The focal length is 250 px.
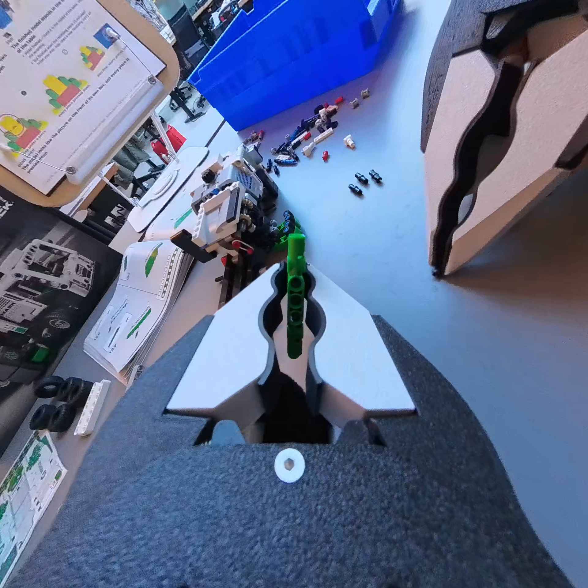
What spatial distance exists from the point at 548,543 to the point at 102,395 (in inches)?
14.52

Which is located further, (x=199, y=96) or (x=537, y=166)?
(x=199, y=96)

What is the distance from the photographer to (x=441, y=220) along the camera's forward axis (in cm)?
13.6

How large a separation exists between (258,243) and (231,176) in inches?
2.63

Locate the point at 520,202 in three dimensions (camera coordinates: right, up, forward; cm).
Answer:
(9.8, 4.0, 10.7)

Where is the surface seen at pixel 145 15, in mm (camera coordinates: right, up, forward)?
(-2114, 3961, 3508)

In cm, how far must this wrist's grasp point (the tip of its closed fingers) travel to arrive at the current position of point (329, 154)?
19.2

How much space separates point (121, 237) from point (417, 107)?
0.60 meters

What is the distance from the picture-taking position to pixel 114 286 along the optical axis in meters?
0.43

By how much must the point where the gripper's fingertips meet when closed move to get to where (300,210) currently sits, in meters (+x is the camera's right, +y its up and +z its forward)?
(0.007, 0.072, 0.105)

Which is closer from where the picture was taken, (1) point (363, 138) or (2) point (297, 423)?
(2) point (297, 423)

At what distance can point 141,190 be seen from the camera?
11.290 feet

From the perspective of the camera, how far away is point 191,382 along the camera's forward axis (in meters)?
0.07

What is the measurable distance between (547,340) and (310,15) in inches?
15.11

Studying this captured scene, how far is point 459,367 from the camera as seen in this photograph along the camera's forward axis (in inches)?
4.97

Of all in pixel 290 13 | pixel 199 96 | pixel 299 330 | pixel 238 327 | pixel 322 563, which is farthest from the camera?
pixel 199 96

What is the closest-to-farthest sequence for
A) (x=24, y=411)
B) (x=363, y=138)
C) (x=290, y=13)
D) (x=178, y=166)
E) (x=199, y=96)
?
(x=363, y=138) → (x=290, y=13) → (x=24, y=411) → (x=178, y=166) → (x=199, y=96)

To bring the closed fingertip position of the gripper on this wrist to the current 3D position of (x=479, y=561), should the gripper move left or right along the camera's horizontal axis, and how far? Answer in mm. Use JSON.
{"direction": "right", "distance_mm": 29}

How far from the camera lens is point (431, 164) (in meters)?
0.14

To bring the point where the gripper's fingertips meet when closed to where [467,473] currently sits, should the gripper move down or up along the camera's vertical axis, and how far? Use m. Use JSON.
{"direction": "down", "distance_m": 0.052}

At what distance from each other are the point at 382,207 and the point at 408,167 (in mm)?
43

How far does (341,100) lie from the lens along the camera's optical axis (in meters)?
0.31

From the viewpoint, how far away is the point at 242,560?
0.127 ft

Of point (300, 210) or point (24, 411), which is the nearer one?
point (300, 210)

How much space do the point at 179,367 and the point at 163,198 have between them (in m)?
0.54

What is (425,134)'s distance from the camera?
136mm

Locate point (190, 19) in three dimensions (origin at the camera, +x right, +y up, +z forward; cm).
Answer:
(-142.4, 376.5, 337.9)
